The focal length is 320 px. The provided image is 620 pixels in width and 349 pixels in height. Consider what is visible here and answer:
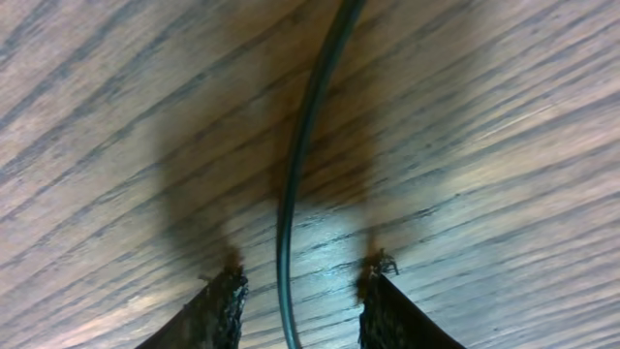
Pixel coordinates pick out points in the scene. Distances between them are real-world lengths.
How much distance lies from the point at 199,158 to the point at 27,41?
0.043 m

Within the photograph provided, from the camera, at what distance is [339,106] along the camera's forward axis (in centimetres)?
7.3

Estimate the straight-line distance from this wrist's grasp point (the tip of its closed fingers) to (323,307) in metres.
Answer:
0.011

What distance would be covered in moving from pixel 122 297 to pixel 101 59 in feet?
0.240

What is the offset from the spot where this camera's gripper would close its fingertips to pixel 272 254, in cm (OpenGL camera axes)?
(-1.0, 1.1, 0.3)

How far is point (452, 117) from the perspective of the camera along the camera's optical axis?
0.073 metres

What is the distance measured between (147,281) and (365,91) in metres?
0.086

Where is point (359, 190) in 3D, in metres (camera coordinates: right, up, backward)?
(0.014, -0.005, -0.082)

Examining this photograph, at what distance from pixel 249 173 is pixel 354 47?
0.127 feet

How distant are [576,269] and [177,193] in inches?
4.58

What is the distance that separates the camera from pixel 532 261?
0.091 m

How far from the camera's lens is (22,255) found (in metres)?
0.093

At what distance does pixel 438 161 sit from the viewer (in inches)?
3.07

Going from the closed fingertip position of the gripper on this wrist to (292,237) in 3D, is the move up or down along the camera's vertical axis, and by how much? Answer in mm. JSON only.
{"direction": "up", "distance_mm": 17}

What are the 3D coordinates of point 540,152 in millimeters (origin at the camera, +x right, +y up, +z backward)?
(57, 5, -76)

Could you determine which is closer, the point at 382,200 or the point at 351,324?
the point at 382,200

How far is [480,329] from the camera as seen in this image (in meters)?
0.103

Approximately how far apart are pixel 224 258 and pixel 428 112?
68 mm

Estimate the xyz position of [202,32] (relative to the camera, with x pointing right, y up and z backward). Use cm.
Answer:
(-2.2, 3.0, -6.7)

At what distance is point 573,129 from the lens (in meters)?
0.074

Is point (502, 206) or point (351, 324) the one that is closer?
point (502, 206)

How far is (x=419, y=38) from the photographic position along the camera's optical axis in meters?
0.066

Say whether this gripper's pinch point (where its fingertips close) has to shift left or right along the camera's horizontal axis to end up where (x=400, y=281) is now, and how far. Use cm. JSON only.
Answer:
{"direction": "right", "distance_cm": 2.8}

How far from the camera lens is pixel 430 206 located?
8.3 centimetres

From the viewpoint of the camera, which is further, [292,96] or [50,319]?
[50,319]
